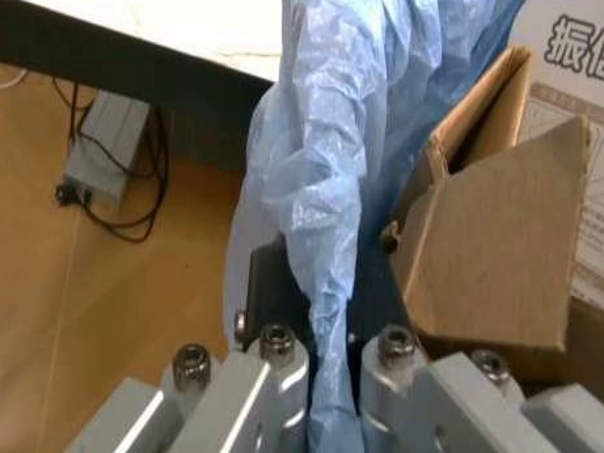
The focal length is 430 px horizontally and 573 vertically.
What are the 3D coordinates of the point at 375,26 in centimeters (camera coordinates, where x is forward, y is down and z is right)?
(11.6, -4.0, 2.0)

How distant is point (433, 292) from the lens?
0.12 m

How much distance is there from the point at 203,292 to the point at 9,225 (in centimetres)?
43.7

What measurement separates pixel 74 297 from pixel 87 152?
27.5 cm

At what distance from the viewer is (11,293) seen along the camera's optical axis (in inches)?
32.92

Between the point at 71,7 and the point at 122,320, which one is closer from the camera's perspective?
the point at 71,7

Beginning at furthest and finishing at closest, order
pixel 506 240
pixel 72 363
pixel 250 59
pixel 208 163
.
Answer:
pixel 208 163 → pixel 72 363 → pixel 250 59 → pixel 506 240

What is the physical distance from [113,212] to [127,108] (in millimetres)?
229

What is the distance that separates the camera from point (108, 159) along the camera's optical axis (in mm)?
1016

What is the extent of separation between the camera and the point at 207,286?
1.03 metres

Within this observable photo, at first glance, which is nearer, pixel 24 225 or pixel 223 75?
pixel 223 75

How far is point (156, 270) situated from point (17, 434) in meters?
0.37

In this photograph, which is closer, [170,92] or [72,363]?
[170,92]

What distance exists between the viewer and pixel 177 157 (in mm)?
1156

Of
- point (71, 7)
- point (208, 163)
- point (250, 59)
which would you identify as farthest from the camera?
point (208, 163)

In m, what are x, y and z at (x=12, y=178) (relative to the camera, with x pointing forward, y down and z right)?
(0.935, -0.082, -0.662)

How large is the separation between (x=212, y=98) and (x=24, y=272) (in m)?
0.84

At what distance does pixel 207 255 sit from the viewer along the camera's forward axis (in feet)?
3.49

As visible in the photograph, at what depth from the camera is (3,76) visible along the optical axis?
3.377 feet

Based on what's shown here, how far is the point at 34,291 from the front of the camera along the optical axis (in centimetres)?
85.7

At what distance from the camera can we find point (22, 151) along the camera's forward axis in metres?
0.97

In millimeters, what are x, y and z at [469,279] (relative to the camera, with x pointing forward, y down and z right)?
(114, 11, 44)

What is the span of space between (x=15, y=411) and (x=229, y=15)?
788 millimetres
